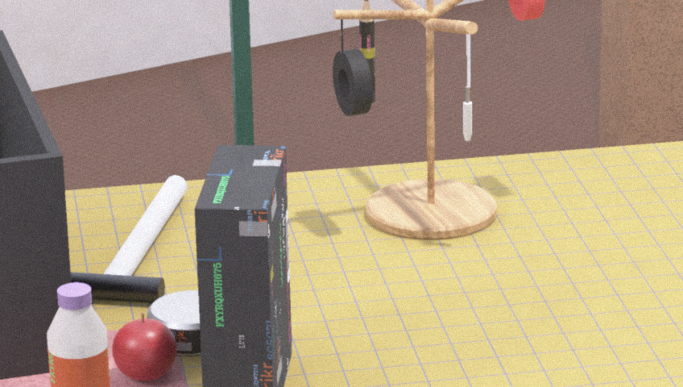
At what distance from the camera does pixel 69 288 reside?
2.234 metres

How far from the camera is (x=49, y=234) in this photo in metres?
2.332

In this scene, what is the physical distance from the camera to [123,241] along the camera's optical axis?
2672 millimetres

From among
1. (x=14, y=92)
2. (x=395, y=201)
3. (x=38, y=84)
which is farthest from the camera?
(x=38, y=84)

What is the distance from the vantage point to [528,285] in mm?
2547

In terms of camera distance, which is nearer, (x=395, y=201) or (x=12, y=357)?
(x=12, y=357)

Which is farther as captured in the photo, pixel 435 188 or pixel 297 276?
pixel 435 188

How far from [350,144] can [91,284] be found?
2.583 meters

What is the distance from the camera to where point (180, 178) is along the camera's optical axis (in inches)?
109.09

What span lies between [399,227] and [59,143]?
254.5cm

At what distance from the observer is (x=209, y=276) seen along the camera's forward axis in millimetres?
2222

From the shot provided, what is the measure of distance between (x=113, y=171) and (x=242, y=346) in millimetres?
2761

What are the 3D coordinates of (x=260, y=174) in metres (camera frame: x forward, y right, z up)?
(2.267, -0.074, 0.017)

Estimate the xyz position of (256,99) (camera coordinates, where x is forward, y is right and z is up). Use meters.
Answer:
(5.339, -0.182, 0.201)

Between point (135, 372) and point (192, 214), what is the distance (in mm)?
421

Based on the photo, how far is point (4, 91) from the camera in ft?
8.512

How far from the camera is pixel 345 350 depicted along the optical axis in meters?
2.418
